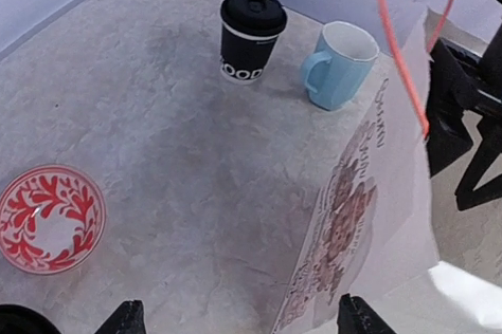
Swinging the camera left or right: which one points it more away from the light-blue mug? Left
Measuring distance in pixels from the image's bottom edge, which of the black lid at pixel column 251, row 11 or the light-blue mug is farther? The black lid
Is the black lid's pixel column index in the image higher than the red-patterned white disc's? Yes
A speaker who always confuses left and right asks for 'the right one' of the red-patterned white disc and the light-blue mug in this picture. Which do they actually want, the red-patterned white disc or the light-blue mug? The red-patterned white disc
